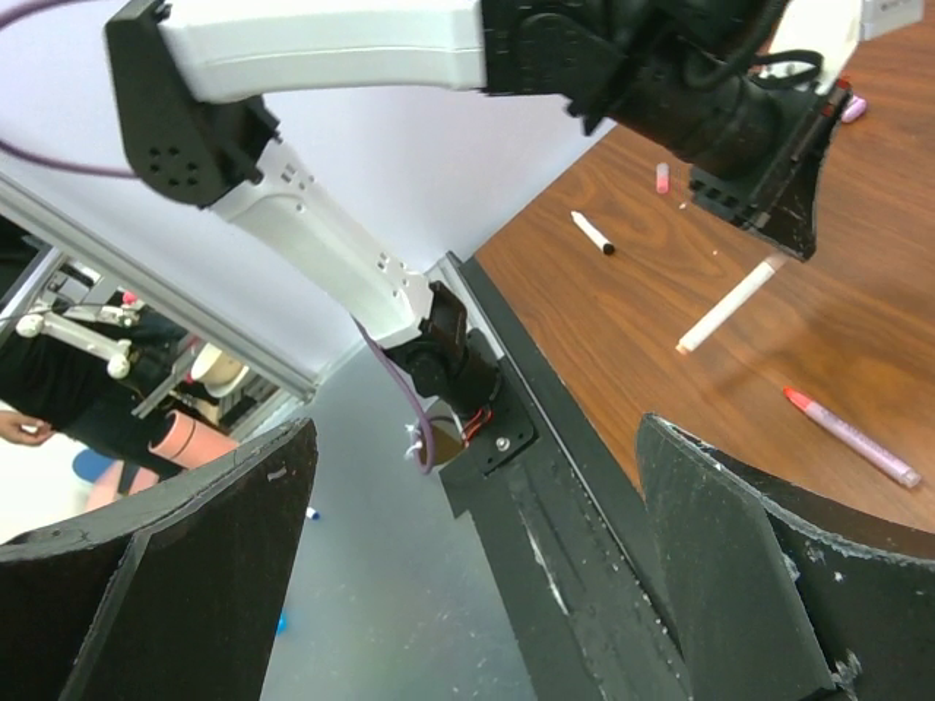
the red-ended pen approach depth from the gripper tips	4 inches
the red-ended pen lateral offset from the gripper axis	Right: 10 inches
